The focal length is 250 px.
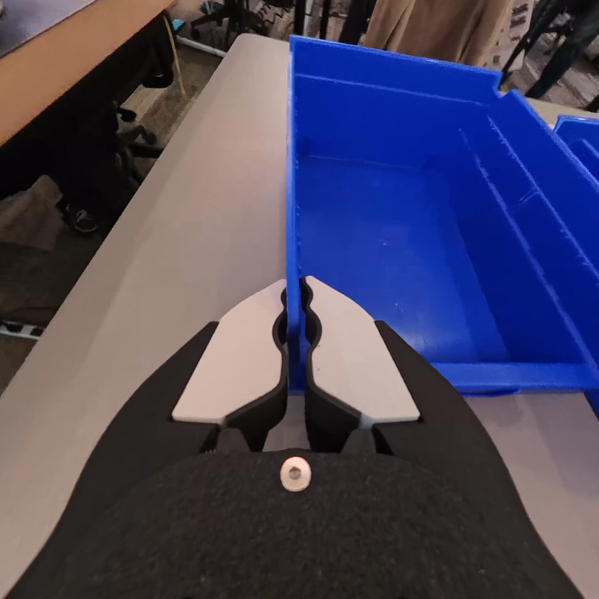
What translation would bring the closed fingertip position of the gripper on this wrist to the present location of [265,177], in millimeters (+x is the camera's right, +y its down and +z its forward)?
(-37, -128, 142)

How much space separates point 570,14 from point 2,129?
528.2 centimetres

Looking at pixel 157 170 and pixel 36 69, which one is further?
pixel 157 170

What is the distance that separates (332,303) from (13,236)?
1.495 m

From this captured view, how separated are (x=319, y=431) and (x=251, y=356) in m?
0.114

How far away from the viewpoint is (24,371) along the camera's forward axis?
165mm

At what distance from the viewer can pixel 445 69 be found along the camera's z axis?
0.790ft

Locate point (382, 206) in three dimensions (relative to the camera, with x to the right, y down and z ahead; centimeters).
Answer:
(9.3, -10.4, 28.2)

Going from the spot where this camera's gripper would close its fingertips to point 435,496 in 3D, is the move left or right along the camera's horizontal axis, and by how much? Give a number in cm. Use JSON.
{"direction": "right", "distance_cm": 2.6}

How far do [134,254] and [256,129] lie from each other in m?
0.228

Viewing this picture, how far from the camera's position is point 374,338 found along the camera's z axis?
0.087 m

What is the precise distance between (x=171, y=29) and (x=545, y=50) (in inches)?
169.99

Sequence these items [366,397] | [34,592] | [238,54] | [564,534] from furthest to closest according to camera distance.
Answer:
[238,54], [564,534], [366,397], [34,592]

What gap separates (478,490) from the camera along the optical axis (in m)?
0.050

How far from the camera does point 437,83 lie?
250 millimetres

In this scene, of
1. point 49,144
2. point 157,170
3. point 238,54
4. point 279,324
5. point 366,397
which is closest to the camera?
point 366,397

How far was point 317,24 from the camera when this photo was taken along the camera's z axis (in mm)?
2161

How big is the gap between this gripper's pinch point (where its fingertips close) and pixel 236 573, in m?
0.117

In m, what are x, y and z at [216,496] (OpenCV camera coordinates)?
(-0.015, 0.036, 0.046)

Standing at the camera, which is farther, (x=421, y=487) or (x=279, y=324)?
(x=279, y=324)

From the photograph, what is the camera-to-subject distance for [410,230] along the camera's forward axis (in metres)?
0.269

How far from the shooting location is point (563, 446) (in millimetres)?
187

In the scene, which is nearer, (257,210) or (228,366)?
(228,366)

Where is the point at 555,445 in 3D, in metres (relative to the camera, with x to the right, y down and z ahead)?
(0.190, 0.109, 0.187)

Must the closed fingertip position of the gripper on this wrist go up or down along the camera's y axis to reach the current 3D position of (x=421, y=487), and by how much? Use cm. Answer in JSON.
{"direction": "down", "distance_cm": 4.5}

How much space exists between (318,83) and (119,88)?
23.3 cm

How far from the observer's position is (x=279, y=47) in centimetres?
45.4
